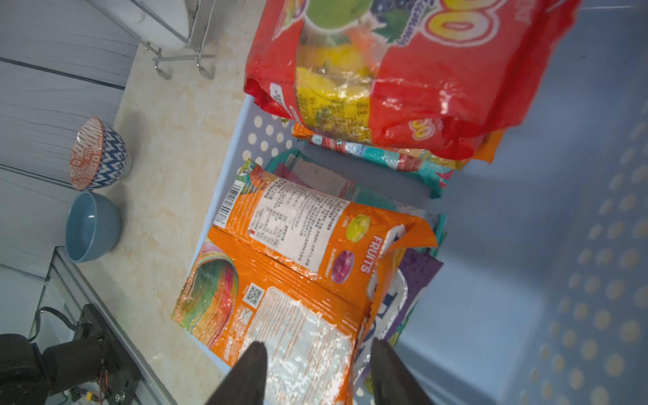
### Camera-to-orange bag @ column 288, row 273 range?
13.7cm

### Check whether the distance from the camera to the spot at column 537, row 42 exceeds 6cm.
Yes

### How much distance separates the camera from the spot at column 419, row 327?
18.4cm

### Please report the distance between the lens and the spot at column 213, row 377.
28.0cm

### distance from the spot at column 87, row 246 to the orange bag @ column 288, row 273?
49.6cm

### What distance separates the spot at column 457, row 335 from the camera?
17.2cm

